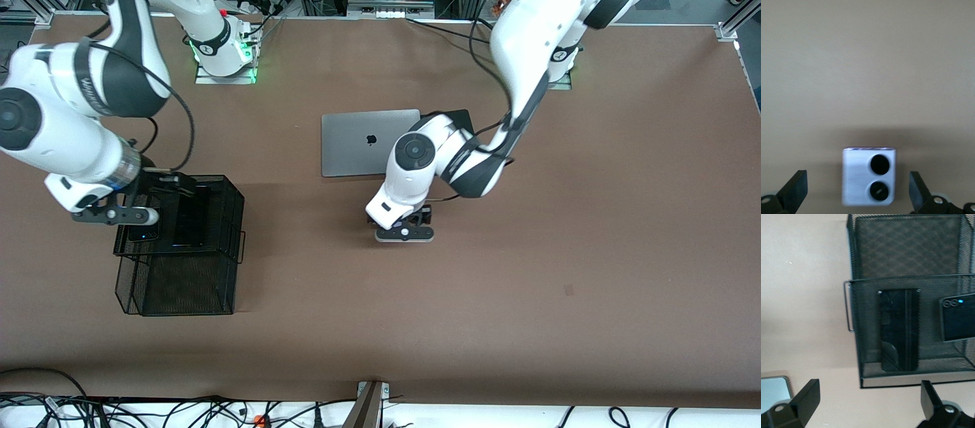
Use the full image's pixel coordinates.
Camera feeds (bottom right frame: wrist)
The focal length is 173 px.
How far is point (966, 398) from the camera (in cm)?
52.1
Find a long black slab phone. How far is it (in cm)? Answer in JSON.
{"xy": [900, 329], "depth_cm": 31.5}
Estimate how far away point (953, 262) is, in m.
0.41
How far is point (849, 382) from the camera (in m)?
0.49
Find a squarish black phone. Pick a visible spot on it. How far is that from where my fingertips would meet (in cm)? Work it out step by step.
Where the fingertips would meet: pixel (871, 384), depth ≈ 16.4 cm
Squarish black phone: pixel (961, 317), depth ≈ 30.4 cm
Ahead = object depth - fingertip depth = 30.4 - 16.4 = 14.0 cm
Right of the fingertips ≈ 15.0 cm
Down from the fingertips ≈ -6.8 cm
Straight-line distance = sqrt(ahead^2 + right^2 + down^2) = sqrt(14.0^2 + 15.0^2 + (-6.8)^2) = 21.6 cm
